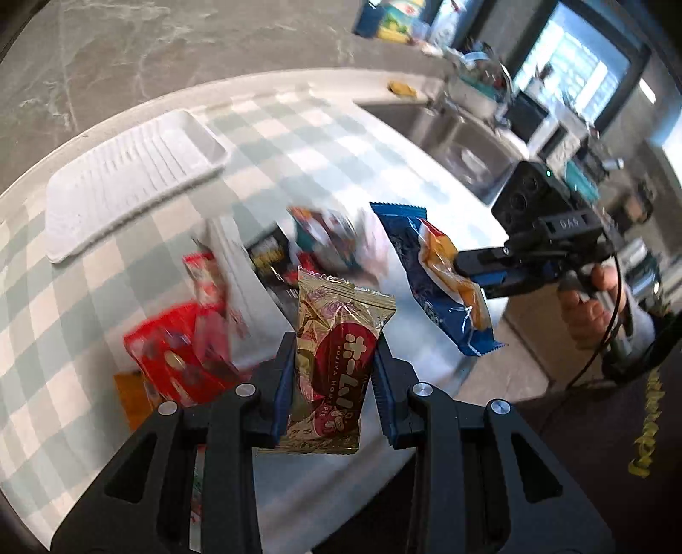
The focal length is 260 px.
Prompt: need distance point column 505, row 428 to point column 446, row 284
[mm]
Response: 120 millimetres

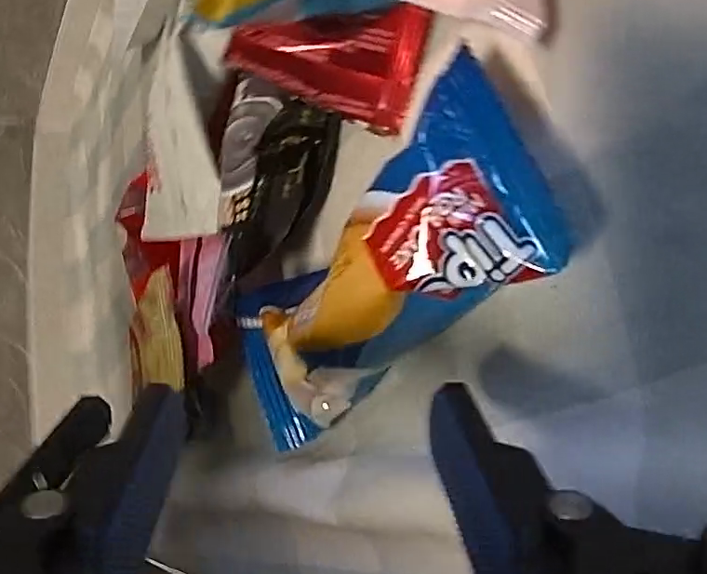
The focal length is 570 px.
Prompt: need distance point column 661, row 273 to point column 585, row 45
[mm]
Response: 59 millimetres

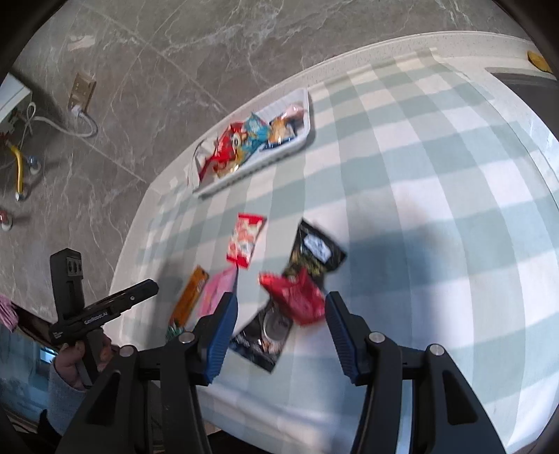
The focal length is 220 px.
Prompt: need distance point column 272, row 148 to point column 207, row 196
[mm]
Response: 183 millimetres

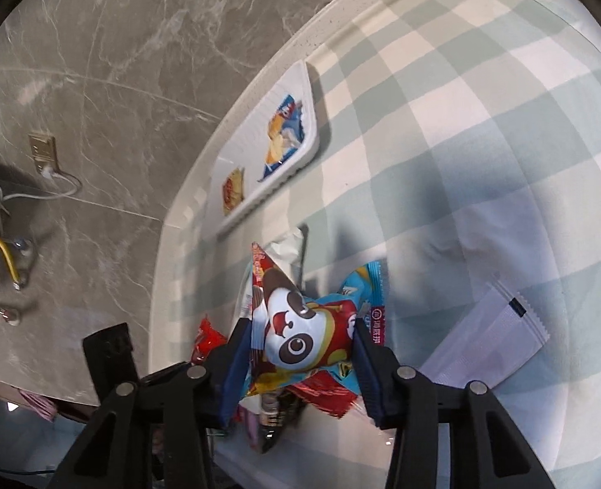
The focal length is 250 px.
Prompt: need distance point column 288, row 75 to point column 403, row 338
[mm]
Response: 342 millimetres

